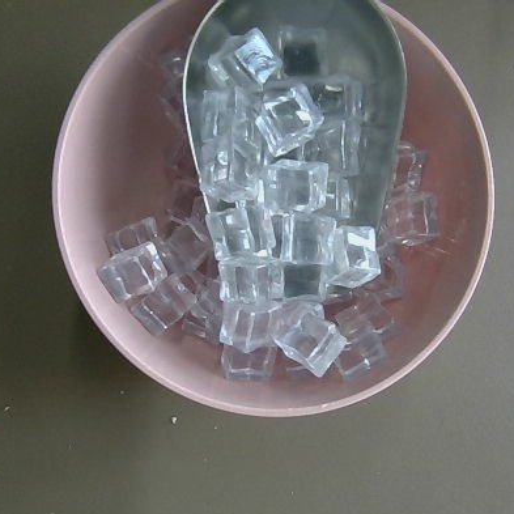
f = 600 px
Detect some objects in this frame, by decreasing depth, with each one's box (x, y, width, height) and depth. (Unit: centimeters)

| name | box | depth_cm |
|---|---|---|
| clear ice cube | [385, 192, 54, 54] | 31.8 |
| clear ice cube | [335, 293, 67, 50] | 31.2 |
| clear ice cube | [105, 217, 53, 38] | 31.1 |
| clear ice cube | [221, 345, 56, 37] | 31.0 |
| clear ice cube | [129, 276, 67, 60] | 30.9 |
| pink bowl | [52, 0, 442, 417] | 30.7 |
| clear ice cube | [97, 242, 70, 60] | 29.6 |
| clear ice cube | [281, 263, 49, 39] | 29.3 |
| clear ice cube | [336, 326, 54, 55] | 29.1 |
| clear ice cube | [220, 302, 59, 51] | 28.8 |
| clear ice cube | [303, 119, 58, 58] | 28.4 |
| clear ice cube | [218, 256, 66, 47] | 28.4 |
| clear ice cube | [307, 75, 58, 45] | 28.2 |
| clear ice cube | [279, 26, 49, 50] | 27.9 |
| clear ice cube | [260, 160, 68, 53] | 27.5 |
| clear ice cube | [328, 226, 53, 62] | 27.5 |
| clear ice cube | [208, 29, 73, 60] | 27.5 |
| clear ice cube | [280, 213, 56, 53] | 27.4 |
| metal scoop | [184, 0, 223, 226] | 27.2 |
| clear ice cube | [275, 314, 72, 64] | 27.1 |

